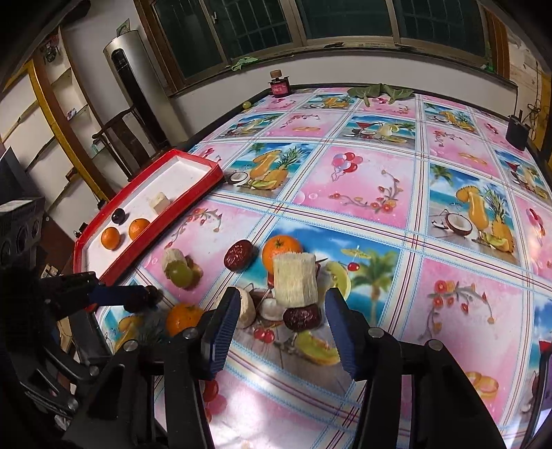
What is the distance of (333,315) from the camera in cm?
9.7

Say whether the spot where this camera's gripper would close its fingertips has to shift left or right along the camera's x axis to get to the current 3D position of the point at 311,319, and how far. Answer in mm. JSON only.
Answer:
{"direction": "right", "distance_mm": 19}

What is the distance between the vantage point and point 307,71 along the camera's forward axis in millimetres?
1041

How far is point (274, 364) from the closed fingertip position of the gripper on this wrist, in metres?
0.056

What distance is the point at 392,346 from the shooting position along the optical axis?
0.211 feet

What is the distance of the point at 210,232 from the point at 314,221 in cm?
12.0

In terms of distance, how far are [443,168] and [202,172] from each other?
37.0 centimetres

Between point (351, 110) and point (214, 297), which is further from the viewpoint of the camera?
point (351, 110)

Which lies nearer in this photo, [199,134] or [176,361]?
[176,361]

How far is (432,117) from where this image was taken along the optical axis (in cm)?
30.1

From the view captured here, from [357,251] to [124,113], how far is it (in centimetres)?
191.9

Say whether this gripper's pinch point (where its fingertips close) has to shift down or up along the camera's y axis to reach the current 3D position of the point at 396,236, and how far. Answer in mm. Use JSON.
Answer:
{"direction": "up", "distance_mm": 38}

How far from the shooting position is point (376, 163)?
241mm

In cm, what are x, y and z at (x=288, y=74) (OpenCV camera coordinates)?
(4.7, -108.4, 110.2)

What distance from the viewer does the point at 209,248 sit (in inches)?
8.78

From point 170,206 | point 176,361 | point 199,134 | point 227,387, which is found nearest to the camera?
point 176,361

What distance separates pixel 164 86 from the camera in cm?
140.8

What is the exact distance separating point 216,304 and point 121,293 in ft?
0.295

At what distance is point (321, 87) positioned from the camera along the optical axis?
53.9 cm

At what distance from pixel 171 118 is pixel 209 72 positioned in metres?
0.576

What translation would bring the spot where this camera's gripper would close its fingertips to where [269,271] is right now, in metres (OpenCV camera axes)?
(-0.011, -0.009, 0.043)

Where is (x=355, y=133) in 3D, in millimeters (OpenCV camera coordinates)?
(120, -169, 301)

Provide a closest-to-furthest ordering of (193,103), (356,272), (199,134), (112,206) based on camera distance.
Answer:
(356,272), (112,206), (199,134), (193,103)

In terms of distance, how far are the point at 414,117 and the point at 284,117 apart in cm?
27.9

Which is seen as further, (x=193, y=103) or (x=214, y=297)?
(x=193, y=103)

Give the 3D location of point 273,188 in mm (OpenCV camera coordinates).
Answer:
(-10, -61, 259)

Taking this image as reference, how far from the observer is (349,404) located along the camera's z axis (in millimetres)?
103
